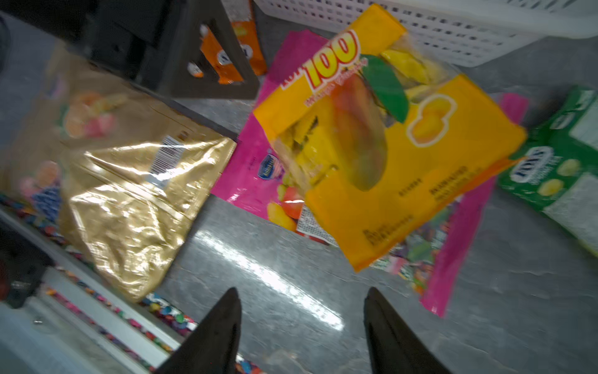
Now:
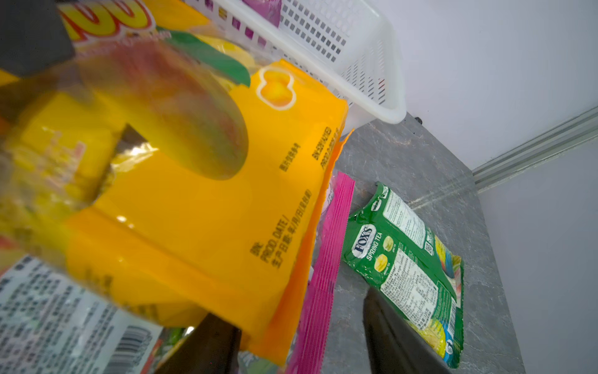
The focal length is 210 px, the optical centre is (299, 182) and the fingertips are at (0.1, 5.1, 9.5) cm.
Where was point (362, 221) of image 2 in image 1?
[531, 143]
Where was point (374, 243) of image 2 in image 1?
[544, 168]
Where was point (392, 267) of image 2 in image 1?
[567, 192]
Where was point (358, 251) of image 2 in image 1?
[519, 176]
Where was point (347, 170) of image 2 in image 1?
[520, 79]
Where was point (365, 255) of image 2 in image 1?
[528, 180]
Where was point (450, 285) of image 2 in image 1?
out of view
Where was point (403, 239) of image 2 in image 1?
[595, 160]
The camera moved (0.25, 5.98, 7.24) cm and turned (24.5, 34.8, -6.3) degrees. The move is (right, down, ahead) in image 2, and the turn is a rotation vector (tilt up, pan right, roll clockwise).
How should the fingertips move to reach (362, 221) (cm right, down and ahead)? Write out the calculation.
Same point in image 1: (531, 143)
Lens distortion: small, but non-square pixels can throw off triangulation
Estimated depth ≈ 24.5 cm
Right of the camera ≈ 7.3 cm
Down from the camera ≈ 4.2 cm
From the fingertips = (right, down, depth) − fingertips = (7.3, 4.2, 24.5) − (0.1, 5.1, 9.5) = (7.2, -0.9, 15.0) cm
Between the fingers? no
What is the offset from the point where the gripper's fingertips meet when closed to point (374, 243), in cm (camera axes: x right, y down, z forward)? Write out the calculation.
Same point in image 1: (544, 168)
Lens distortion: small, but non-square pixels can throw off triangulation
Estimated depth ≈ 22.2 cm
Right of the camera ≈ 7.9 cm
Down from the camera ≈ 6.0 cm
From the fingertips = (right, down, depth) − fingertips = (7.9, 6.0, 22.2) − (0.1, 5.1, 9.5) = (7.8, 0.9, 12.7) cm
Between the fingers? no
